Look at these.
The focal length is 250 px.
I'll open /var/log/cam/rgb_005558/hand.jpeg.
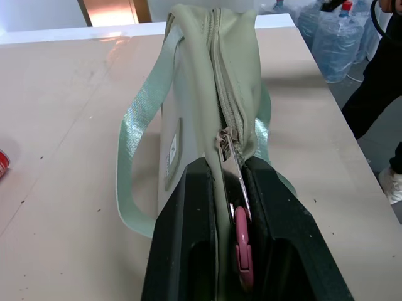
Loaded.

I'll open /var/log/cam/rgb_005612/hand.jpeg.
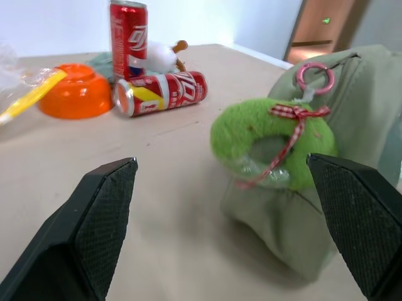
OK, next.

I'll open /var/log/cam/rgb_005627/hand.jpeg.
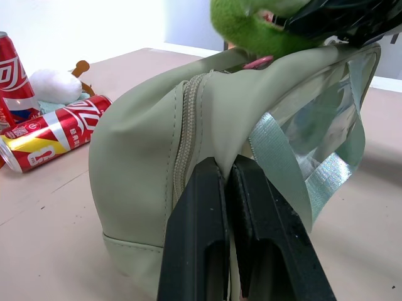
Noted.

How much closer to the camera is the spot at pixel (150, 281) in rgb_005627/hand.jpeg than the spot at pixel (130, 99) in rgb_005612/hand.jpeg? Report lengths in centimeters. 19.9 cm
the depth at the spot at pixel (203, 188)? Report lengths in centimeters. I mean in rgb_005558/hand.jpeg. 6.8 cm
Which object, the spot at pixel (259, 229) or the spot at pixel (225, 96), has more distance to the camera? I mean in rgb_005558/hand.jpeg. The spot at pixel (225, 96)
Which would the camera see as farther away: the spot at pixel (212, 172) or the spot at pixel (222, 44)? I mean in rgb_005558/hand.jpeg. The spot at pixel (222, 44)
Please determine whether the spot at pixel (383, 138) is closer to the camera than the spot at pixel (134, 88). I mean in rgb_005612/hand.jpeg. Yes
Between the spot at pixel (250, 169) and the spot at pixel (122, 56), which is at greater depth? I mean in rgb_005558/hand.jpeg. The spot at pixel (122, 56)
